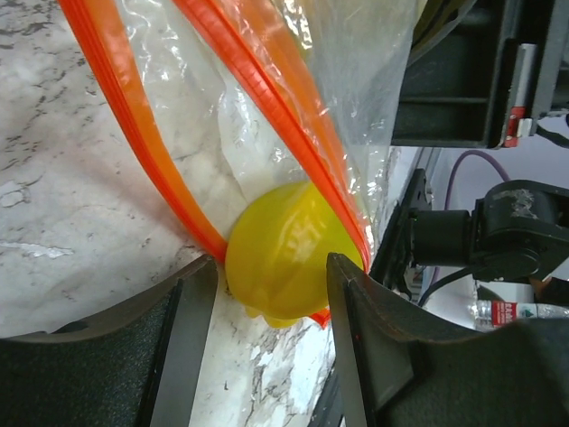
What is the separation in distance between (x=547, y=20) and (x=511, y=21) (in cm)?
1.4

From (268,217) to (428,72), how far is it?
113 mm

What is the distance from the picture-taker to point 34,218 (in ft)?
0.351

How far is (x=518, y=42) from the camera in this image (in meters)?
0.166

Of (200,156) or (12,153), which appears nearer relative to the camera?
(12,153)

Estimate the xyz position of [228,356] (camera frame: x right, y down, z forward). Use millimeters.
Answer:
(-28, 70, 173)

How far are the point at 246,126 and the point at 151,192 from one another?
68 mm

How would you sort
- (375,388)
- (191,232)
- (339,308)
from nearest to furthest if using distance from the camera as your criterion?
(375,388) < (339,308) < (191,232)

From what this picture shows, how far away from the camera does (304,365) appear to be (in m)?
0.230

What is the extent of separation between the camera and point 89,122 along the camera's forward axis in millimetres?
121

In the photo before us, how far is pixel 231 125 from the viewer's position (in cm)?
17.8

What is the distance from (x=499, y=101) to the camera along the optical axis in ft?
0.576

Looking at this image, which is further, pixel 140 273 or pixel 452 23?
pixel 452 23

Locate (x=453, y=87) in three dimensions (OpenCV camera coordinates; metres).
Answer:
(0.089, -0.066, 0.185)

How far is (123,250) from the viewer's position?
0.130 meters

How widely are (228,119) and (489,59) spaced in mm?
134

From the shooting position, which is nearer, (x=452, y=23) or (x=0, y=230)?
(x=0, y=230)

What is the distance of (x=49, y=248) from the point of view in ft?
0.361

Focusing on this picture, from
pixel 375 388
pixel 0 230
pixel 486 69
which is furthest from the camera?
pixel 486 69

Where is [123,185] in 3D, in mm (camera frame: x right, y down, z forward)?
(-59, -10, 131)

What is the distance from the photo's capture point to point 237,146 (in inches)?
7.15

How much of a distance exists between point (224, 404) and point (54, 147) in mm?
135

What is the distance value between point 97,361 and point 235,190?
12.7 cm
